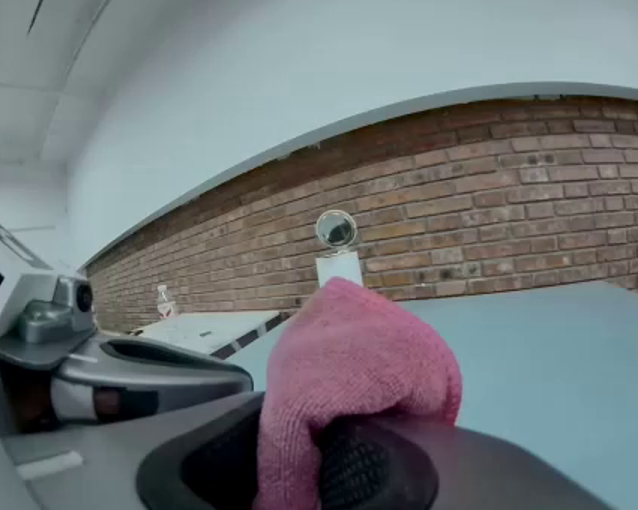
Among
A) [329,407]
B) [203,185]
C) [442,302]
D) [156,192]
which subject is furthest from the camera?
[156,192]

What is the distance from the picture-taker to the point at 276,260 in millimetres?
1018

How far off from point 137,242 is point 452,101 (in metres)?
2.18

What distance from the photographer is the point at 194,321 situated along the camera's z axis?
1.02 metres

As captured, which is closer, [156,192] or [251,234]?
[251,234]

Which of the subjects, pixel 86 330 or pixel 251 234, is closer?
pixel 86 330

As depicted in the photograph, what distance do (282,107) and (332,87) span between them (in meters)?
0.20

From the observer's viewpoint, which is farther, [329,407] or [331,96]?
[331,96]

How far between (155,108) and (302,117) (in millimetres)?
1159

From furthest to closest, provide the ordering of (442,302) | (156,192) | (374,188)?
(156,192), (374,188), (442,302)

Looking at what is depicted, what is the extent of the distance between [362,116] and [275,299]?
83.0cm

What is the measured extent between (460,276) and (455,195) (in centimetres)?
28.0

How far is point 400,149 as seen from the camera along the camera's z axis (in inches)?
31.16

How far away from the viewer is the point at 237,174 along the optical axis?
1012mm

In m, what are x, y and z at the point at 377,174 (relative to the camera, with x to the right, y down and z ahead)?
(0.220, -0.301, 0.831)

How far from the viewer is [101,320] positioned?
2.21 metres

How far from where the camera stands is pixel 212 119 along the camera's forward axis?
95.8cm

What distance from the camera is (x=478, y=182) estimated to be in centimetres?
70.0

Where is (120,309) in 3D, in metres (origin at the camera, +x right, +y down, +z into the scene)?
(-2.099, 0.538, 1.828)

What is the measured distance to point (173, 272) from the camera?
135.0 cm

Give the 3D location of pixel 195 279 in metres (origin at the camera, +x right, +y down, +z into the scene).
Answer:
(-0.752, 0.141, 1.253)

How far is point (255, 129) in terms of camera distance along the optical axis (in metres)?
0.87

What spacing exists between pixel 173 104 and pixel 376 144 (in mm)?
1196
